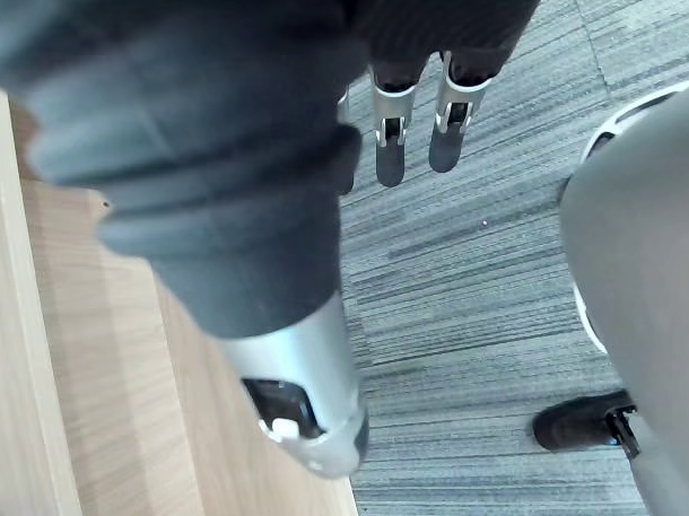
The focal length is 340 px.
[request] Identify whichever of the point at (458, 184) and the point at (247, 413) lies farther from the camera. Use a full sentence.
[reply] As for the point at (458, 184) and the point at (247, 413), the farther away is the point at (247, 413).
[request] am i right that the point at (549, 501) is further from camera than the point at (687, 375)
Reply YES or NO.
[reply] YES
[request] Report the point-to-point distance between the point at (687, 375) and the point at (629, 46). Use a full sentence.
[reply] The real-world distance between the point at (687, 375) and the point at (629, 46) is approximately 0.573 metres.
[request] For this image, determine the depth of the point at (629, 46). Use a full sentence.
[reply] The depth of the point at (629, 46) is 0.483 metres.
[request] Now find how far the point at (384, 322) is from the point at (549, 501). Use a full sentence.
[reply] The distance from the point at (549, 501) to the point at (384, 322) is 0.378 metres.
